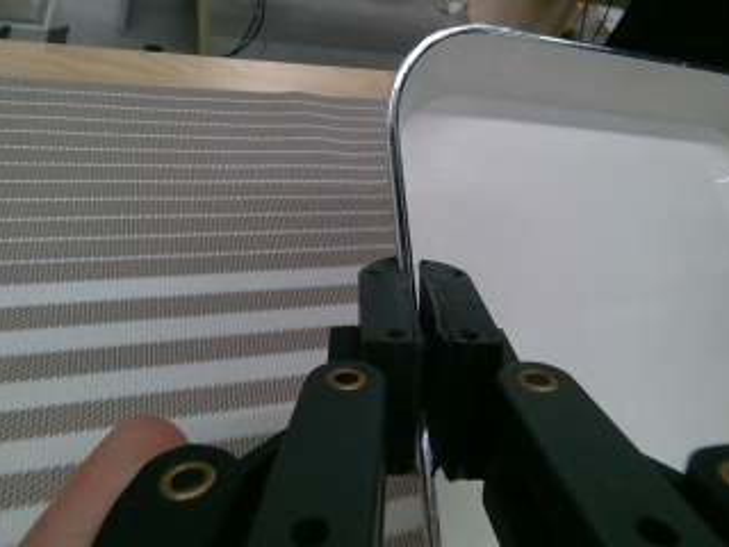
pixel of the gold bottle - Not visible
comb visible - No
